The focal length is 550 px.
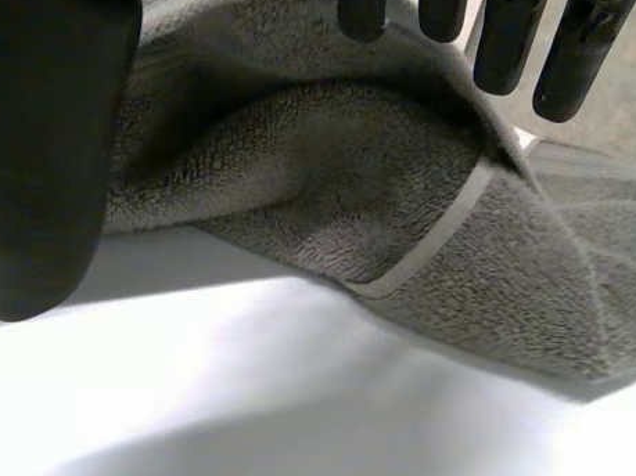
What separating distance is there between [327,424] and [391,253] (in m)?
0.09

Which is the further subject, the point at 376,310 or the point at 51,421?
the point at 376,310

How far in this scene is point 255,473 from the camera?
15.3cm

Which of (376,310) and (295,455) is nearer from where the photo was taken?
(295,455)

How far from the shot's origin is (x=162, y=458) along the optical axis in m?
0.15

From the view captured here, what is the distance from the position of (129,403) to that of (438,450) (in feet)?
0.32

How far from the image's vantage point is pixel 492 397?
7.94 inches

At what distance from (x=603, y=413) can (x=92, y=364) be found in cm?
18.8

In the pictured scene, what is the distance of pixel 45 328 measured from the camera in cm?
18.7

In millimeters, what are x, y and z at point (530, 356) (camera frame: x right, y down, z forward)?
(87, 49, 221)

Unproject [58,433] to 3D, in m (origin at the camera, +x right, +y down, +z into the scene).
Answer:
(-0.071, 0.054, 0.153)

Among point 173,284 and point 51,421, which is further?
point 173,284

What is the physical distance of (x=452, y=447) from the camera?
0.18 meters

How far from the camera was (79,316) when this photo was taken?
19.4 centimetres

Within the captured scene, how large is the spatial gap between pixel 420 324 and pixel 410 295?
0.042 ft

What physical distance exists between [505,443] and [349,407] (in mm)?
54

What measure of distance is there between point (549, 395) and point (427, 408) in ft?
0.18

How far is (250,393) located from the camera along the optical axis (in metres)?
0.18

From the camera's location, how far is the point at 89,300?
0.663 feet

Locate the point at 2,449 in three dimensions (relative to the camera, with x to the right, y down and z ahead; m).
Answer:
(-0.083, 0.056, 0.146)

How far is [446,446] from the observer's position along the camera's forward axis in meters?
0.18
